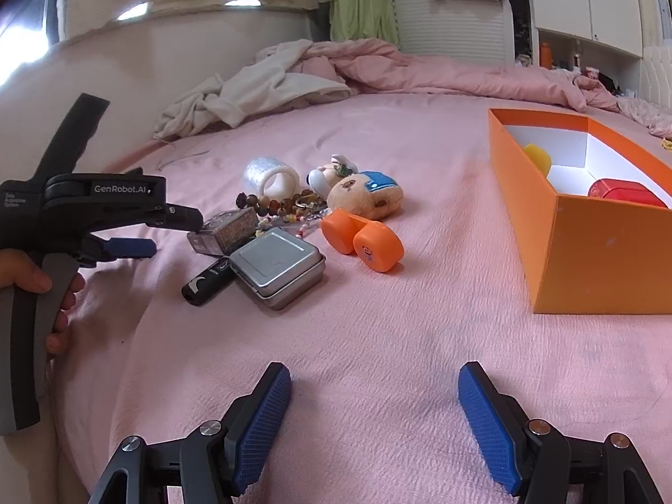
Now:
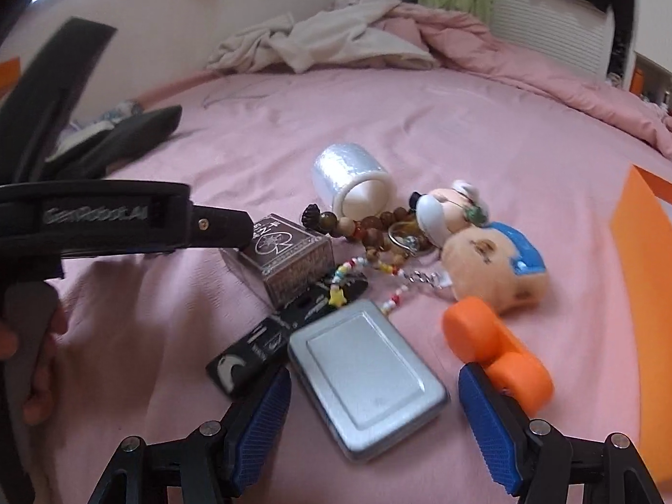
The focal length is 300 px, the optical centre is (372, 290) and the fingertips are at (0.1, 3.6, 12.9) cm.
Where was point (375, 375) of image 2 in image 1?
[277, 253]
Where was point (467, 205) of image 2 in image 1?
[338, 167]
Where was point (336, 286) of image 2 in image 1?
[258, 230]
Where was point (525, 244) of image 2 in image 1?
[380, 176]
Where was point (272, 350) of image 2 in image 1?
[222, 269]
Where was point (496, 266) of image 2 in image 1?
[355, 190]
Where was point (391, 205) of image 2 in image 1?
[299, 190]
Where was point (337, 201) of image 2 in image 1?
[258, 190]
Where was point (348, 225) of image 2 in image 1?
[264, 199]
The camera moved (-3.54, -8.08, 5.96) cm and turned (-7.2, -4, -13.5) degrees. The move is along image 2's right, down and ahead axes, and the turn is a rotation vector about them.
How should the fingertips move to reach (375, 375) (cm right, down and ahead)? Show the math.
Same point in image 1: (277, 253)
Lens distortion: small
With the camera's turn undone = (277, 253) rotated by (7.2, 4, 13.5) degrees = (313, 196)
Disparity in y = 196 − 375 = -179 px
Pixels from centre = 196 − 290 = -94 px
Depth = (focal length × move down − pixels from centre × move ahead) / disparity = (300 × (-8.08) − (-94) × 5.96) / (-179) = (-2424 − (-560.24)) / (-179) = -1863.76 / (-179) = 10.4 cm
Right of the camera = (x − centre x) × depth / focal length = (375 − 372) × 10.4 / 300 = 0.1 cm
Down from the camera = (y − centre y) × depth / focal length = (375 − 290) × 10.4 / 300 = 2.9 cm
Offset = (right, down, depth) − fingertips = (0.1, 2.9, 10.4) − (0.1, 3.6, 12.9) = (0.0, -0.7, -2.5) cm
If I closed now, would that point be between the fingertips? maybe
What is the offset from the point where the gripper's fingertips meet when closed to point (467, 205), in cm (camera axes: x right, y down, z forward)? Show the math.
Same point in image 1: (338, 167)
Lens distortion: too large to triangulate
Depth by eye ≈ 14.9 cm
Right of the camera ≈ 5.0 cm
Down from the camera ≈ -4.5 cm
Offset = (right, down, depth) − fingertips = (5.0, -4.5, 14.9) − (0.1, 3.6, 12.9) = (4.9, -8.1, 2.0) cm
If I closed now, would that point be between the fingertips? no
